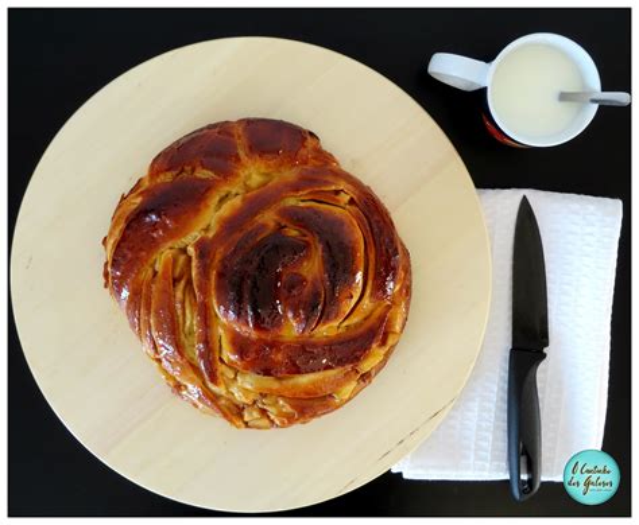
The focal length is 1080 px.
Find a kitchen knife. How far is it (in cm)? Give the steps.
Location: (527, 356)
Endpoints: (522, 498), (527, 199)
Apparent size = √((527 − 522)² + (498 − 199)²) = 299 px
True size ≈ 25.2 cm
Distance = focal length × true size ÷ apparent size = 1080 × 25.2 ÷ 299 = 91.0 cm
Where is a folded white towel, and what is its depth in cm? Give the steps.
Location: (568, 346)
Endpoints: (487, 478), (589, 198)
Apparent size = √((589 − 487)² + (478 − 198)²) = 298 px
True size ≈ 25.5 cm
Distance = focal length × true size ÷ apparent size = 1080 × 25.5 ÷ 298 = 92.4 cm
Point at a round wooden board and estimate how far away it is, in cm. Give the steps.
Location: (116, 357)
Endpoints: (35, 377), (464, 167)
Apparent size = √((464 − 35)² + (377 − 167)²) = 478 px
True size ≈ 38.8 cm
Distance = focal length × true size ÷ apparent size = 1080 × 38.8 ÷ 478 = 87.7 cm
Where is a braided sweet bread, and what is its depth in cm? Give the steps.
Location: (258, 272)
Endpoints: (161, 154), (355, 393)
Apparent size = √((355 − 161)² + (393 − 154)²) = 308 px
True size ≈ 22.6 cm
Distance = focal length × true size ÷ apparent size = 1080 × 22.6 ÷ 308 = 79.2 cm
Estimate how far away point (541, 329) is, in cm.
91.3
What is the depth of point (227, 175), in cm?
80.0
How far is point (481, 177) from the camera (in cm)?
95.6
